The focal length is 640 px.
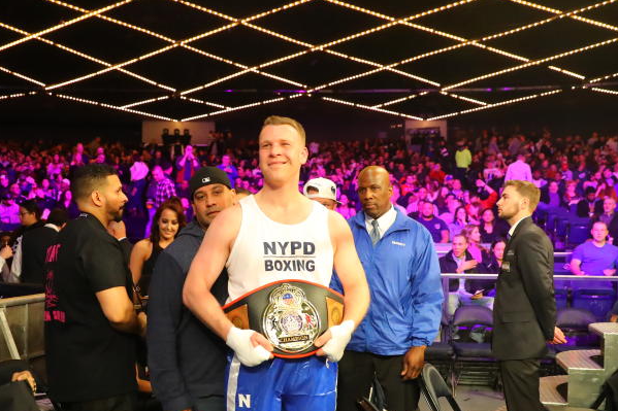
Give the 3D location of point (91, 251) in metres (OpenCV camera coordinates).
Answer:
(-0.94, 0.20, 2.69)

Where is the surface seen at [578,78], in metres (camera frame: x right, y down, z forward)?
(6.46, -3.04, 16.56)

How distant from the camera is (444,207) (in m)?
12.6

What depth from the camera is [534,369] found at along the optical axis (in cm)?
388

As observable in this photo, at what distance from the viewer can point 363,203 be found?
3923 millimetres

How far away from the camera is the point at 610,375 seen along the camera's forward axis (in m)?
3.64

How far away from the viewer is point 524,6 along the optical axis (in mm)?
11494

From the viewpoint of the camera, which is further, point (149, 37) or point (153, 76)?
point (153, 76)

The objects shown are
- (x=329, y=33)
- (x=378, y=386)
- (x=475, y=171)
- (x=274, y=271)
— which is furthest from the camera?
(x=475, y=171)

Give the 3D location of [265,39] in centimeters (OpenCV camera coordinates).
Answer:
(-90, -337, 1328)

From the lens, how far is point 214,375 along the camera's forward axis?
2634 millimetres

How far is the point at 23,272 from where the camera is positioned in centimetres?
556

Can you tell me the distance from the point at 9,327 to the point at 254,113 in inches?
673

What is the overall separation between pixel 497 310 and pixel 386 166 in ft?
43.6

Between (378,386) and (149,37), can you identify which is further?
(149,37)

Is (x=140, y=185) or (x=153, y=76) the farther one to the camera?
(x=153, y=76)

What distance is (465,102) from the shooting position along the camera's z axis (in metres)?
18.9

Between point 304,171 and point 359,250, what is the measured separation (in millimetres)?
13817

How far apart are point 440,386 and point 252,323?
156cm

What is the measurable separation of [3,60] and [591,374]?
14.7m

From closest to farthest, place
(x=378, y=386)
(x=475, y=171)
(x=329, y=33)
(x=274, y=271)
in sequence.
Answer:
(x=274, y=271)
(x=378, y=386)
(x=329, y=33)
(x=475, y=171)

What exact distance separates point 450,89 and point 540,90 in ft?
7.98

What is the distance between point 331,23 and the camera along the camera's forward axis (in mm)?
12349
